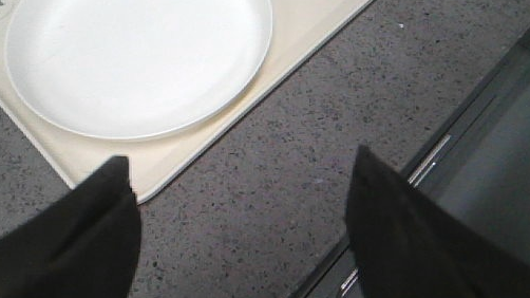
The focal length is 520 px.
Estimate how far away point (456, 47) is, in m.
0.36
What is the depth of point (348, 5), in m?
0.38
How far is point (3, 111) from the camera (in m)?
0.35
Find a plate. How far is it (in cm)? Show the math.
Pixel: (143, 34)
Opposite edges: (6, 36), (270, 36)
Size in the image = 270 - 6 = 264 px
Physical size ~ 18.2 cm
Distance = focal length * physical size / size in the image = 520 * 18.2 / 264 = 35.8 cm
